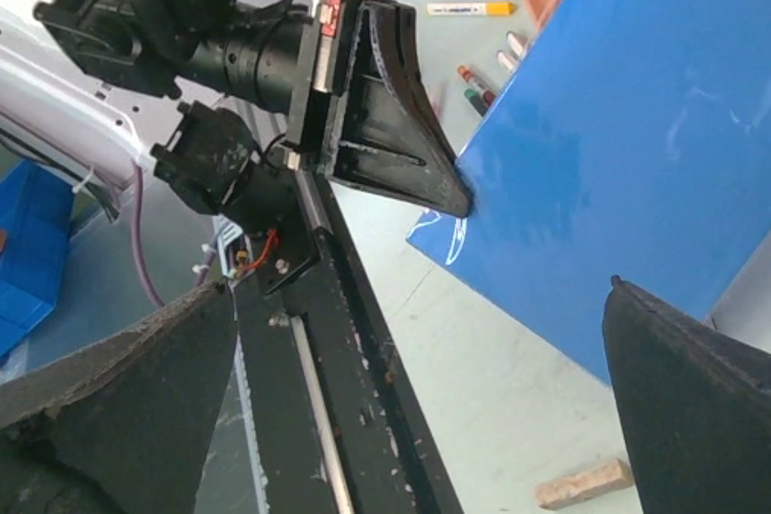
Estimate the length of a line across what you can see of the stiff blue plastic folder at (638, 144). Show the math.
True size: about 14.9 cm
Edge pixels: (520, 65), (768, 231)
Size in pixels = sqrt((768 - 520)^2 + (231 - 65)^2) = 298 px
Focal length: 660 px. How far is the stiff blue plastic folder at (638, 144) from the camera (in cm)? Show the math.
Distance from the camera = focal length * true size / size in pixels = 660 * 14.9 / 298 = 33.0 cm
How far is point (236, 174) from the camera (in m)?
0.613
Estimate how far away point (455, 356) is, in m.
0.487
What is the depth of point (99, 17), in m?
0.382
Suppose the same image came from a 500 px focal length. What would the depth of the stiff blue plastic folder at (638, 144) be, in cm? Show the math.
Distance from the camera = focal length * true size / size in pixels = 500 * 14.9 / 298 = 25.0 cm
